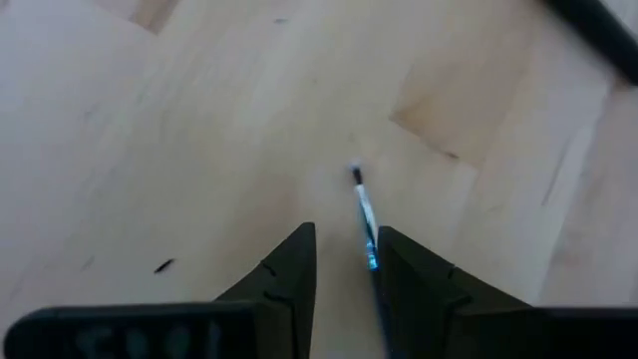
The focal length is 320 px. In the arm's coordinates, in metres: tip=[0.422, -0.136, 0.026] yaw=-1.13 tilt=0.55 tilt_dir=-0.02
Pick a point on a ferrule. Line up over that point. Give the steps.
Ferrule: at (366, 213)
Spot straight below the gripper: (342, 238)
Offset right in the picture ≈ 0.009 m
Offset up in the picture ≈ 0.008 m
Picture right, in the arm's axes = (cos(yaw), sin(yaw)) = (cos(-1.13), sin(-1.13)) = (0.427, -0.904)
Picture up, in the arm's axes = (-sin(yaw), cos(yaw)) = (0.904, 0.427)
Move = offset right × picture right + offset up × picture up = 0.009 × (0.427, -0.904) + 0.008 × (0.904, 0.427) = (0.011, -0.005) m
New position = tip + move = (0.422, -0.136) + (0.011, -0.005) = (0.433, -0.141) m
Length of the move = √(0.011² + (-0.005)²) = 0.012 m
Lined up before moving (within 0.02 m)? 0.012 < 0.02, so yes
